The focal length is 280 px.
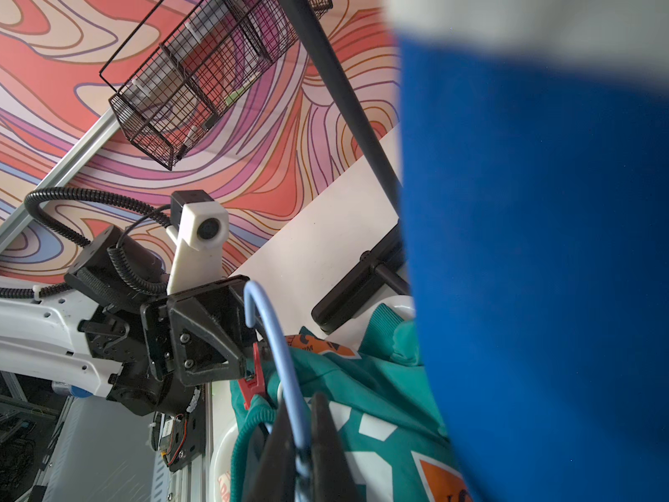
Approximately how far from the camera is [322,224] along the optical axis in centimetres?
59.5

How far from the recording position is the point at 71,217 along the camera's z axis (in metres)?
0.55

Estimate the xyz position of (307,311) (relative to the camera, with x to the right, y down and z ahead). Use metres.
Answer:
(-0.048, 0.096, 0.474)

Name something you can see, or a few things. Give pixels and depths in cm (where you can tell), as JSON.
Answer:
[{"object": "light-blue hanger", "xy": [280, 347]}, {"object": "red clothespin", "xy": [252, 377], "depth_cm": 19.4}]

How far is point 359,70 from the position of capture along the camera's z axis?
63.8 centimetres

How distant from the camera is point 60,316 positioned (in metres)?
0.28

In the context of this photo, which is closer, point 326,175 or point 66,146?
point 66,146

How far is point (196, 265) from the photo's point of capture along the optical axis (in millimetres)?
235

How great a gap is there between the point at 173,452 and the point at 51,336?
266 mm

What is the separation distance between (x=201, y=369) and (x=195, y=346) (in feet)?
0.06

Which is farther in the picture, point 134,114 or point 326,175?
point 326,175

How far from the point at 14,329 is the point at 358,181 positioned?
57.2cm

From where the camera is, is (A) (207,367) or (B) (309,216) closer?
(A) (207,367)

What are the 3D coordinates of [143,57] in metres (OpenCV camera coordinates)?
(-0.342, -0.324, 0.470)

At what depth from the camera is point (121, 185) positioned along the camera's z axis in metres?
0.55

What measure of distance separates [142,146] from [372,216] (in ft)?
1.54

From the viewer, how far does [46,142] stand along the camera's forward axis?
0.47 metres

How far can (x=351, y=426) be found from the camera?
17.8 cm
